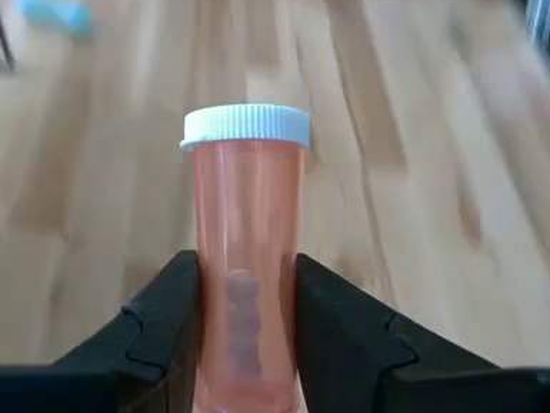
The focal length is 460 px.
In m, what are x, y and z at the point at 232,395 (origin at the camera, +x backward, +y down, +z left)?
(-0.099, 0.040, 0.009)

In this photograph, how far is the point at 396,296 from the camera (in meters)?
0.329

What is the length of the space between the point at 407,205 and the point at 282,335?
28.8 centimetres

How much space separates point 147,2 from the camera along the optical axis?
1.454 ft

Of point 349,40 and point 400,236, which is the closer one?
point 400,236

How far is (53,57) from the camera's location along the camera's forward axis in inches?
14.88

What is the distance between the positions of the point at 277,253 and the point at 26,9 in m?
0.415

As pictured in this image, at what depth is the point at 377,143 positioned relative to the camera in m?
0.403

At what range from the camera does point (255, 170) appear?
0.333ft

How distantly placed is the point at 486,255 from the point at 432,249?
4.1 cm

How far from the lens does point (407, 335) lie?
0.072 m

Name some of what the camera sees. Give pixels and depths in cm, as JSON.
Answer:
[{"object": "pink-red medicine bottle", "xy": [246, 263], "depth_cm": 10.5}]

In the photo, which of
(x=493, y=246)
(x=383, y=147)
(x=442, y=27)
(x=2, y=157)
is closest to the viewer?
(x=2, y=157)

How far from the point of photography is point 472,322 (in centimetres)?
33.2

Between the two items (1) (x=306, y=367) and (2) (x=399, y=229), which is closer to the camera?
(1) (x=306, y=367)

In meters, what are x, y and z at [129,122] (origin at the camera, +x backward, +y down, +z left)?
(-0.358, -0.068, 0.117)

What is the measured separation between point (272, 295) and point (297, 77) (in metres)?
0.349

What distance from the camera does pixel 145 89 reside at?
381 mm
